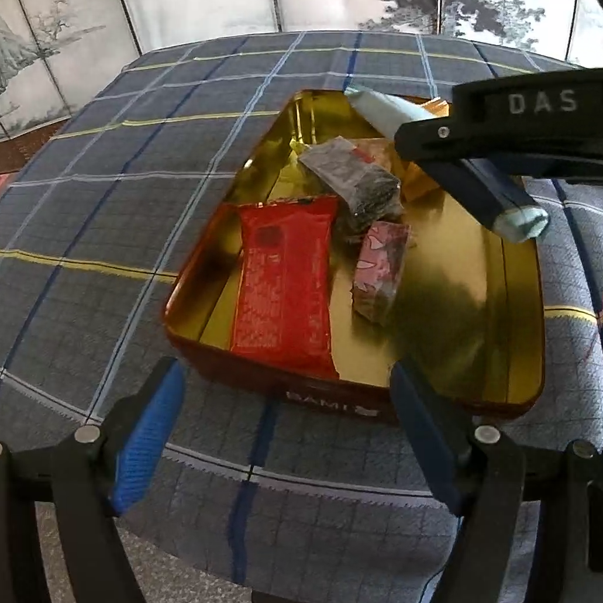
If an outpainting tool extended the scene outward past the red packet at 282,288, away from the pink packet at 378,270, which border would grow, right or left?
Left
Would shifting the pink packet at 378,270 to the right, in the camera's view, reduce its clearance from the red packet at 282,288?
No
